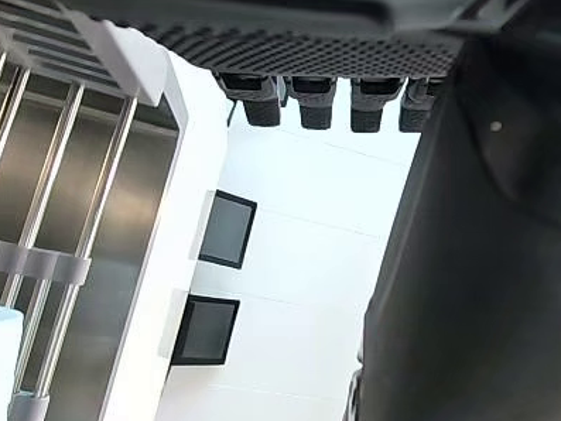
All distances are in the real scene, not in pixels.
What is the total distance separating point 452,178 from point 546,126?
0.042ft

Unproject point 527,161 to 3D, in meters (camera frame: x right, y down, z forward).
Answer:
(0.028, -0.005, 0.043)

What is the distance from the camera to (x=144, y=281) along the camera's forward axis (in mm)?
419

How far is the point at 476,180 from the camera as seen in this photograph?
0.157 feet

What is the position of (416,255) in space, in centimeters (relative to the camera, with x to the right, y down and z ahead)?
(1.9, 0.6, 5.7)

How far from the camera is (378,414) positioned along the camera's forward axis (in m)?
0.068

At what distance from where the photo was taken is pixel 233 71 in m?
0.092

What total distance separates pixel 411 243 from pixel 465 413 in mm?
24

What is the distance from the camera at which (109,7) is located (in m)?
0.053

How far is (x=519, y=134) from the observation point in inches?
1.70

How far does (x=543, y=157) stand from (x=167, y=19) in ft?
0.159

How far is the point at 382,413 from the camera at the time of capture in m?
0.066

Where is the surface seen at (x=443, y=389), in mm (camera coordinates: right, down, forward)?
(23, 25, 56)

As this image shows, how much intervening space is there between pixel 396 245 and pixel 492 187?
0.067 feet

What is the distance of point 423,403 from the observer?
0.059m

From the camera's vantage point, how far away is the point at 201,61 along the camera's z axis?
0.087 meters

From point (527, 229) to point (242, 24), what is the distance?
0.140 feet
